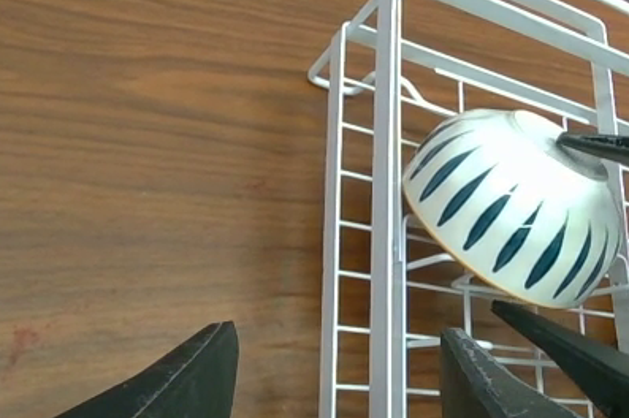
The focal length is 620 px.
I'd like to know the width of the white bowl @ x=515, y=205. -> The white bowl @ x=515, y=205: about 2.8 inches.
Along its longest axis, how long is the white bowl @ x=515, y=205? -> Around 3.9 inches, longest side.
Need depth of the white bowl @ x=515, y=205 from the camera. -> 10.1 inches from the camera.
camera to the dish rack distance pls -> Somewhere near 9.4 inches.
